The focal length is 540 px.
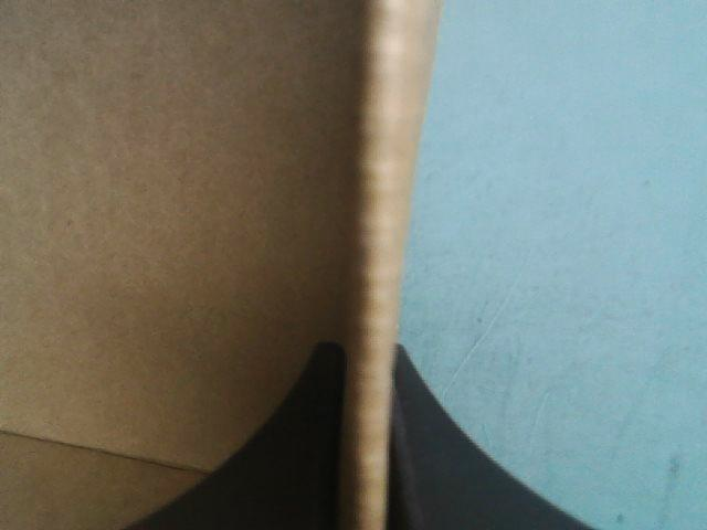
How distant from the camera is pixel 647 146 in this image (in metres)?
0.296

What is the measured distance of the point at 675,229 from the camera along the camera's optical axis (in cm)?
28.9

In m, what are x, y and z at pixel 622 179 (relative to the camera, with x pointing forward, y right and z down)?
(0.292, 0.143, -0.032)

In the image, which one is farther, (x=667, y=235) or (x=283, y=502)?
(x=667, y=235)

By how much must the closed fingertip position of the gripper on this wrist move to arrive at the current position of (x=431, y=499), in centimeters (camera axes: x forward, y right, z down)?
(-5.7, 0.8, -0.1)

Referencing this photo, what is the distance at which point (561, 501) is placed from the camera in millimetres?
265

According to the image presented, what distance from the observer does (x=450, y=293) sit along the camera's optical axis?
277 millimetres

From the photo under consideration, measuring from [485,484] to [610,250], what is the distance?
0.247m

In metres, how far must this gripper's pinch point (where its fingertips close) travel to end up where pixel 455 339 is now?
0.161

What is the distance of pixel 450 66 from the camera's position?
0.298 m

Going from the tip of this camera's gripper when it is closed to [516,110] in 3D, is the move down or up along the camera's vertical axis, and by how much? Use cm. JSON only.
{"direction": "up", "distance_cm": 10.1}

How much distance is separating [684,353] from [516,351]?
8.6 cm

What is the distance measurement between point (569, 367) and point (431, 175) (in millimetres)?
119

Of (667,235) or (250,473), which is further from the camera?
(667,235)

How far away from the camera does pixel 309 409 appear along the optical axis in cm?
8.9

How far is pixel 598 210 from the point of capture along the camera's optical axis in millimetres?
289

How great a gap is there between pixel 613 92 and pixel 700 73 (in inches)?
2.06

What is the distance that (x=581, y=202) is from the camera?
28.9 centimetres

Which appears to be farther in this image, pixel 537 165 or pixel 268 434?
pixel 537 165

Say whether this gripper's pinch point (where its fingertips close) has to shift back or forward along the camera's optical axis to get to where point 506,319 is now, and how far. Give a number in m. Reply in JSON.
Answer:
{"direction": "forward", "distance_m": 0.154}

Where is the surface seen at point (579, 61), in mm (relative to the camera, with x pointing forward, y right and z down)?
(303, 125, -98)

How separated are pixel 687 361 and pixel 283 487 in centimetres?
27.8

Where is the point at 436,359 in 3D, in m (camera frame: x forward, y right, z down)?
(0.272, 0.042, 0.060)

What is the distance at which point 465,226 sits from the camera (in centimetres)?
28.3
